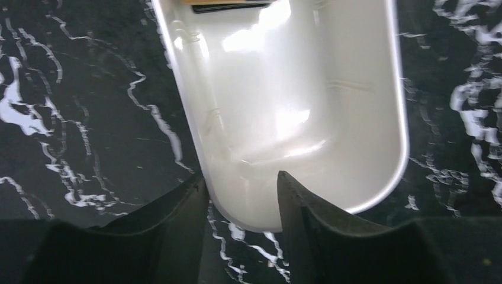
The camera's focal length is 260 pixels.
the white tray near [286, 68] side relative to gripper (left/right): right
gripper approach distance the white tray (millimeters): 78
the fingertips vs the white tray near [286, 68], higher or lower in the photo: lower
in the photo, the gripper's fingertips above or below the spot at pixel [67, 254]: above
